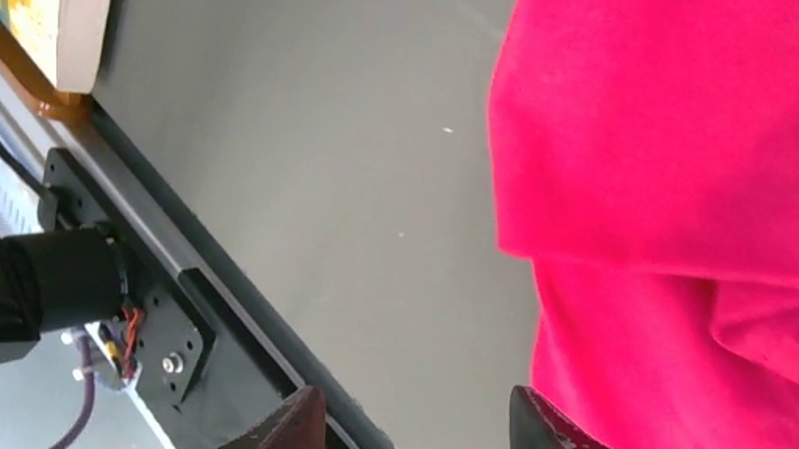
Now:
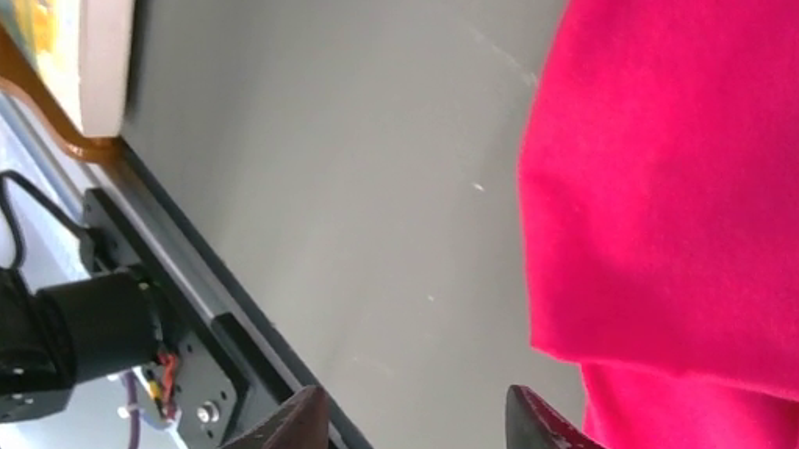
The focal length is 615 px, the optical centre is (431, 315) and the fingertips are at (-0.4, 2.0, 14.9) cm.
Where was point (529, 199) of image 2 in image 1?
[497, 124]
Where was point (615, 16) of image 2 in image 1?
out of view
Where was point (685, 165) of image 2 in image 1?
[627, 94]
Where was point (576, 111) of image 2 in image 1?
[538, 49]
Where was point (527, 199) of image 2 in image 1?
[495, 124]
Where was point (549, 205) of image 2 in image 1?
[514, 129]
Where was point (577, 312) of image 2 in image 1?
[537, 216]
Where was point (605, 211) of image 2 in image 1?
[562, 133]
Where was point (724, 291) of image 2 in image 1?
[656, 196]
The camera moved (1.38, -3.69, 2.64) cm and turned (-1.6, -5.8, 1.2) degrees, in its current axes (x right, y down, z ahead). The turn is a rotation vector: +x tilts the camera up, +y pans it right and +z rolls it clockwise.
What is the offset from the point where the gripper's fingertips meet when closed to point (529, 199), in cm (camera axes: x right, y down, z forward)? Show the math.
In image 1: (497, 124)
Lens distortion: small
With the camera's turn undone = (497, 124) rotated by (1.6, 5.8, -1.2) degrees = (557, 100)
Shift in y = 100 - 199 = -99 px
Pixels from centre = 100 - 315 = -215 px
Depth = (focal length * move down - pixels from centre * move ahead) / shift = (615 * (-3.69) - (-215) * 2.64) / (-99) = (-2269.35 - (-567.6)) / (-99) = -1701.75 / (-99) = 17.2 cm
Right of the camera = (x - centre x) * depth / focal length = (529 - 431) * 17.2 / 615 = 2.7 cm
Down from the camera = (y - centre y) * depth / focal length = (199 - 315) * 17.2 / 615 = -3.2 cm
From the fingertips = (right, down, depth) - fingertips = (2.7, -3.2, 17.2) - (-0.4, 2.0, 14.9) = (3.1, -5.2, 2.3) cm
Between the fingers? no
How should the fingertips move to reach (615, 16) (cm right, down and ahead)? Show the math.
In image 1: out of view, so can't triangulate
Depth by eye: about 14.6 cm
Right of the camera = (x - centre x) * depth / focal length = (615 - 431) * 14.6 / 615 = 4.4 cm
Down from the camera = (y - centre y) * depth / focal length = (16 - 315) * 14.6 / 615 = -7.1 cm
From the fingertips = (right, down, depth) - fingertips = (4.4, -7.1, 14.6) - (-0.4, 2.0, 14.9) = (4.8, -9.1, -0.3) cm
Between the fingers? no
